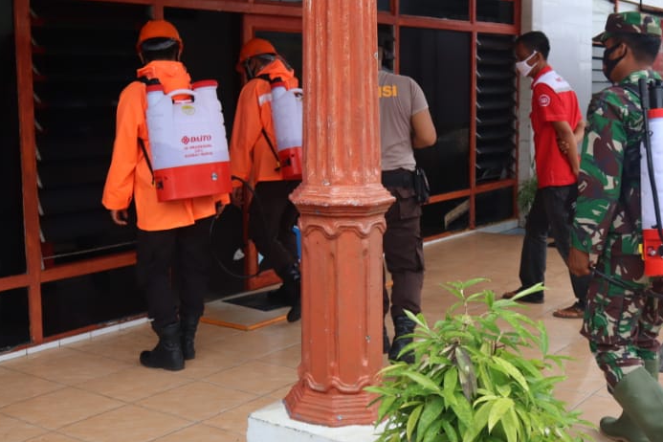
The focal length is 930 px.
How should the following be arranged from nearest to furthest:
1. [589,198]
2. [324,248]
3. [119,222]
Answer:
[324,248], [589,198], [119,222]

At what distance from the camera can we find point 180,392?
504cm

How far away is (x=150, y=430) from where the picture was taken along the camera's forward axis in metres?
4.50

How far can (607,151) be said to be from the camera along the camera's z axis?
3713 mm

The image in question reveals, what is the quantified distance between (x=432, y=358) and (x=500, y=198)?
26.9 feet

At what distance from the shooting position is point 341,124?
309cm

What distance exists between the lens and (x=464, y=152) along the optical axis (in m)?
9.58

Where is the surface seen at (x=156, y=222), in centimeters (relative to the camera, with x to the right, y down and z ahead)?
(-97, 1, 519)

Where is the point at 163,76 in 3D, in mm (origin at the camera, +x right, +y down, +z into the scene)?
(-904, -782, 5019)

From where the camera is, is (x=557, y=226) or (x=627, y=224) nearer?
(x=627, y=224)

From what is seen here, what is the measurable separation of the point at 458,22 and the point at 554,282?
3049 millimetres

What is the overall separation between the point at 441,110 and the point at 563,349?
159 inches

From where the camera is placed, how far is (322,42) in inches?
121

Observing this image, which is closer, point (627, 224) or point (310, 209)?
point (310, 209)

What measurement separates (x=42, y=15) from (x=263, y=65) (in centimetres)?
135

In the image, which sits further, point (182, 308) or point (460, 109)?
point (460, 109)

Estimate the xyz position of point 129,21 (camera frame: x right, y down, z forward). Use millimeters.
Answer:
(-1297, -1287, 6005)

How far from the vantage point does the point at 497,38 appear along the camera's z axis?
10.0 m

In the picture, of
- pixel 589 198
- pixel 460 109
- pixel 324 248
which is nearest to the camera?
pixel 324 248

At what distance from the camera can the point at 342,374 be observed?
3.11 m

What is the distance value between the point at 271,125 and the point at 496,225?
5004 mm

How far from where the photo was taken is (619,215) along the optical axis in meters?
3.78

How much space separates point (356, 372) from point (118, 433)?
1.80 m
